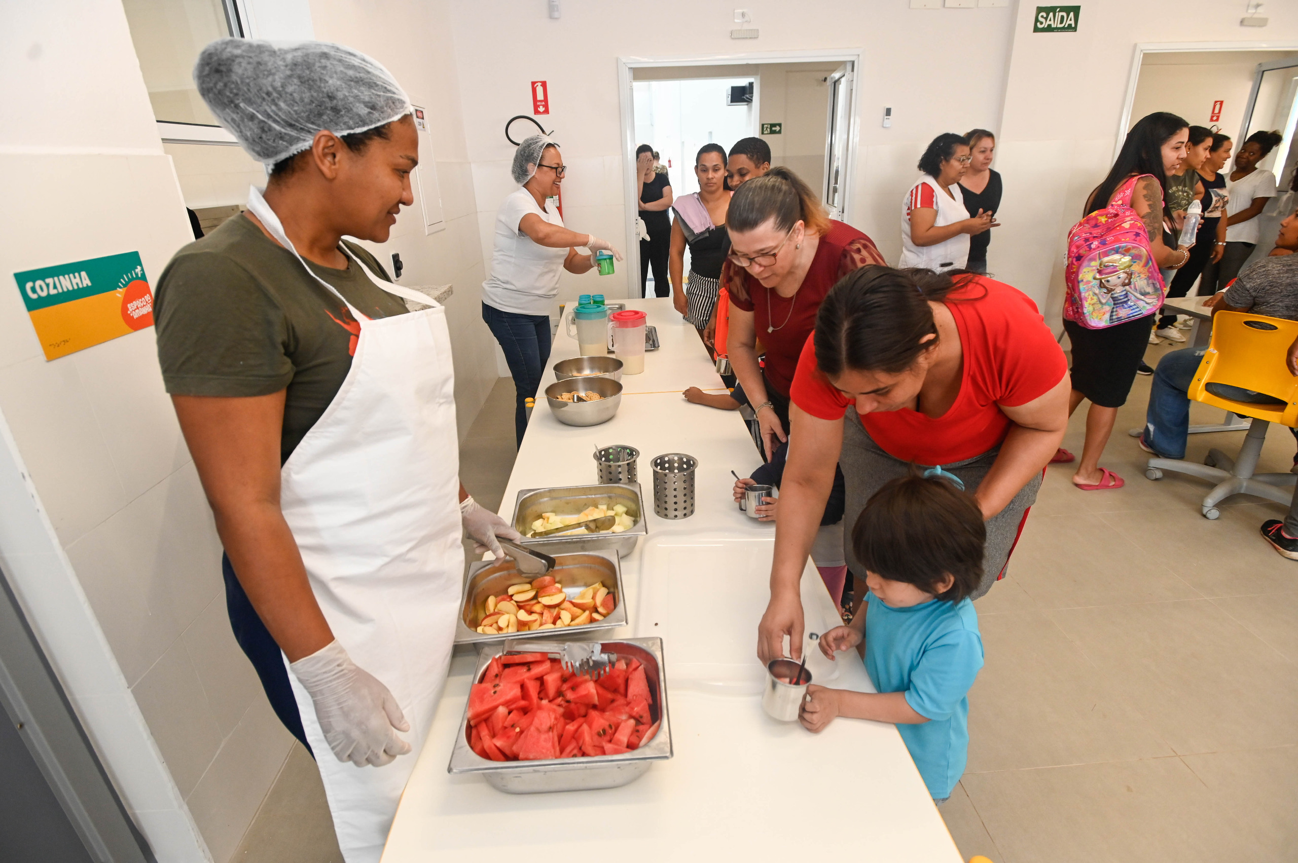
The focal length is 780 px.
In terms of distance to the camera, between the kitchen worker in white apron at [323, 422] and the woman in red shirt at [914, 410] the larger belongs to the woman in red shirt.
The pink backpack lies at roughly 8.7 ft from the camera.
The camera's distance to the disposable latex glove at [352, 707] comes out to 3.5 ft.
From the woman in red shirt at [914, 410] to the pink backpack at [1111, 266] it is 5.8 ft.
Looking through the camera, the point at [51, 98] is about 4.2 ft away.
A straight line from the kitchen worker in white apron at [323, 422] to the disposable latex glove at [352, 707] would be 1.3 ft long.
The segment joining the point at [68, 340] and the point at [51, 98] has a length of 1.3 ft.
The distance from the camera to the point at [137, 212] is 4.8 ft.
